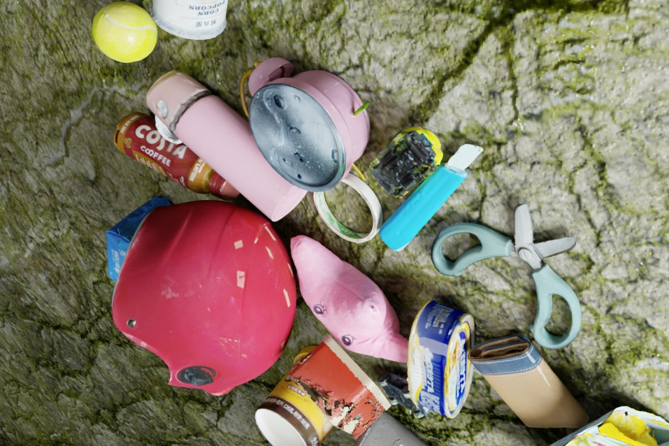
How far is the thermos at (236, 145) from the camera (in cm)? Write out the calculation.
Opposite edges: (152, 84), (300, 201)
Physical span parallel to the image plane ≈ 21.2 cm
Apparent span = √((300 − 152)² + (201 − 84)²) = 189 px
Focal length ≈ 640 px
Depth = focal length × physical span ÷ apparent span = 640 × 21.2 ÷ 189 = 71.8 cm
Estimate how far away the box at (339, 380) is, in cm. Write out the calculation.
Opposite edges: (307, 355), (371, 424)
Physical span parallel to the image plane ≈ 11.3 cm
Apparent span = √((371 − 307)² + (424 − 355)²) = 94 px
Depth = focal length × physical span ÷ apparent span = 640 × 11.3 ÷ 94 = 76.9 cm
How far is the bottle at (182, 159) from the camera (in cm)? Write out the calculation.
Opposite edges: (117, 124), (239, 192)
Physical span parallel to the image plane ≈ 17.2 cm
Apparent span = √((239 − 117)² + (192 − 124)²) = 140 px
Depth = focal length × physical span ÷ apparent span = 640 × 17.2 ÷ 140 = 78.6 cm
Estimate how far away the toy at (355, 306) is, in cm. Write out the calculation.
Opposite edges: (294, 237), (401, 362)
Physical span parallel to the image plane ≈ 19.0 cm
Apparent span = √((401 − 294)² + (362 − 237)²) = 165 px
Depth = focal length × physical span ÷ apparent span = 640 × 19.0 ÷ 165 = 73.7 cm
